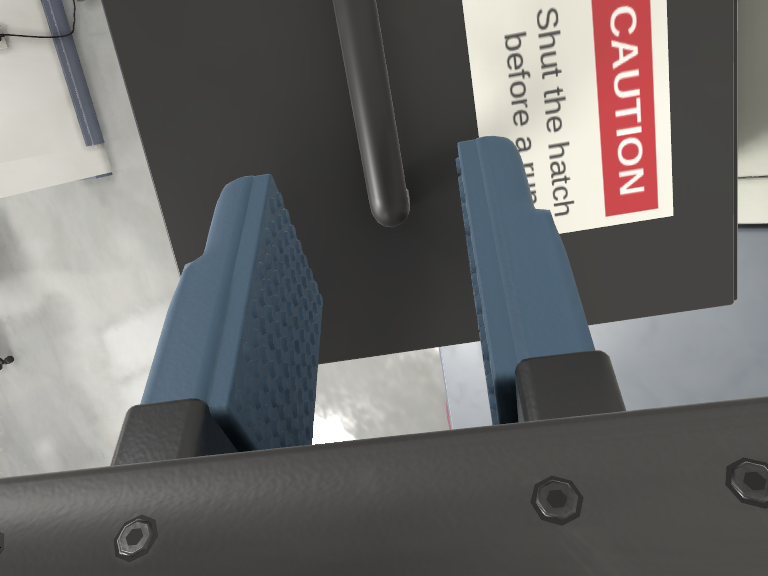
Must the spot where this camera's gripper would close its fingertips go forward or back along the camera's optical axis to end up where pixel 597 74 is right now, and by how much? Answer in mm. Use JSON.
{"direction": "forward", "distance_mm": 39}

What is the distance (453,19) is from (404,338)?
0.09 metres

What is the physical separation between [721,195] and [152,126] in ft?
0.53

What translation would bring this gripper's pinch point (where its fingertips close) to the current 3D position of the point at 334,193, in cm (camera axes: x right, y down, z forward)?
(-1.4, -1.5, 5.2)

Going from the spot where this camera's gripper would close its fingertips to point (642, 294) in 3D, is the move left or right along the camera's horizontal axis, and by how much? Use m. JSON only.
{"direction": "right", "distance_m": 0.078}

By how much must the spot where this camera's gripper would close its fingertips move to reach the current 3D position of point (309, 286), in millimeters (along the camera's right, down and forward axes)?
(-16, 12, 5)

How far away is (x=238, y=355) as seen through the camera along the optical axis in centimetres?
9.1

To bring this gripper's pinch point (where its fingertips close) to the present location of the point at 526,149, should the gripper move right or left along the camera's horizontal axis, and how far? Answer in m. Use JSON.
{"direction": "right", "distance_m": 0.040}

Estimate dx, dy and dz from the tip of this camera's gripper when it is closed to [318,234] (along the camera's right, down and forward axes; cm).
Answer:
(-1.9, -0.4, 5.6)

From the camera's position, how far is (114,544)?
66 mm

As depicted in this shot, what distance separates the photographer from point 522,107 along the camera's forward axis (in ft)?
0.57

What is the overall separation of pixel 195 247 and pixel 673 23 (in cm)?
14.6

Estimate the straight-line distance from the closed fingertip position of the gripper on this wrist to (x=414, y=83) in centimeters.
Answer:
6.1

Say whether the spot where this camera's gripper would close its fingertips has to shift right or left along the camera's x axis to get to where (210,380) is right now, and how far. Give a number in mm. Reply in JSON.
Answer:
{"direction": "left", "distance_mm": 24}

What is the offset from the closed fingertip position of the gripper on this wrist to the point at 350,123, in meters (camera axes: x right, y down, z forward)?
(-0.009, -0.034, 0.046)

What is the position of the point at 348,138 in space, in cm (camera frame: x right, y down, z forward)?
(-1.0, -4.2, 17.8)

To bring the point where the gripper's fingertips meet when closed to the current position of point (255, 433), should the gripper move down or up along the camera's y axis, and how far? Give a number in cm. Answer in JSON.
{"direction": "down", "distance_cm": 3.3}

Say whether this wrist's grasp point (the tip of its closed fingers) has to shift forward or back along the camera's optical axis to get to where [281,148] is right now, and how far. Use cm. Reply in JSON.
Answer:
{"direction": "forward", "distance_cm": 4.8}

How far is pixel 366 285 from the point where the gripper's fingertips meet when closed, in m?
0.06

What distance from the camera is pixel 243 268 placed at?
4.03 inches
